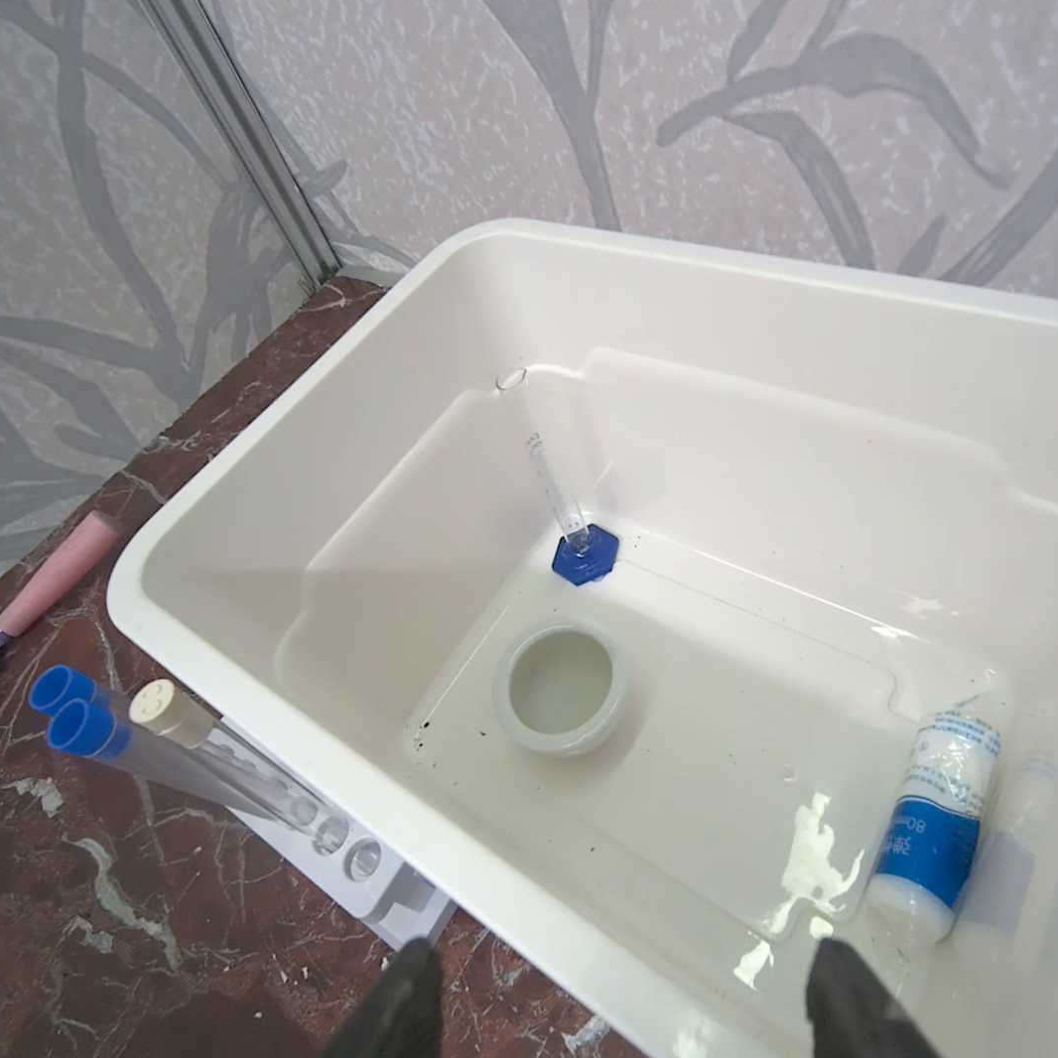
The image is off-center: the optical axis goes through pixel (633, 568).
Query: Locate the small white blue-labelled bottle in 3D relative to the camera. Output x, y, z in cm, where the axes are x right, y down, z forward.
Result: (12.5, 9.8, 26.7)
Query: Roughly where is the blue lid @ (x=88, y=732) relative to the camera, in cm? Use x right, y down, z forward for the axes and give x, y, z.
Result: (-17.2, 4.5, 21.9)
